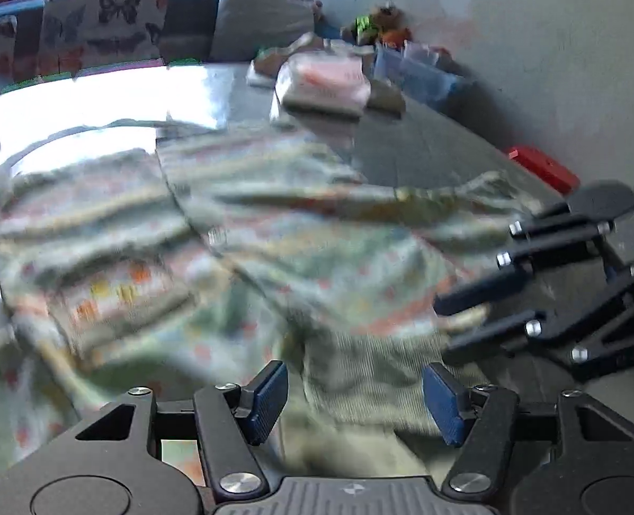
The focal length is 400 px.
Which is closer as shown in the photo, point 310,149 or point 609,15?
point 310,149

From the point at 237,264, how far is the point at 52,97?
0.431 m

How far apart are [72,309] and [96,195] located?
129 mm

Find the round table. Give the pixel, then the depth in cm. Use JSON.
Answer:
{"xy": [434, 150], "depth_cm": 53.1}

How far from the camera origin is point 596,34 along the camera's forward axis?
114.1 cm

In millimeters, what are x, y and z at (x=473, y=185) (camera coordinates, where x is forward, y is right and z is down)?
(454, 191, -90)

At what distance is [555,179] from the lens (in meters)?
1.241

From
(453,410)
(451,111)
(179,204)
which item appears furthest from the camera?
(451,111)

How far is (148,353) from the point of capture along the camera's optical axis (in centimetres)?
18.3

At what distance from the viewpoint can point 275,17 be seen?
1811mm

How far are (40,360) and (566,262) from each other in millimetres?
292

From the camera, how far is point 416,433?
7.25 inches

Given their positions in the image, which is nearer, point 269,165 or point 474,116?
point 269,165

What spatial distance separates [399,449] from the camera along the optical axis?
0.168 meters

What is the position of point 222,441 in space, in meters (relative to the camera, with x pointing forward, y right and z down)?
(0.075, -0.021, 0.038)

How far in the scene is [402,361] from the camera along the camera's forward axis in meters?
0.217

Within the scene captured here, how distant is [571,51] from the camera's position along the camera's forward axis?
1.256 meters

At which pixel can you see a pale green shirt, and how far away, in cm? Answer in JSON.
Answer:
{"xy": [259, 241], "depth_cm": 27.9}

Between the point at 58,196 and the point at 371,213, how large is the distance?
0.272 meters
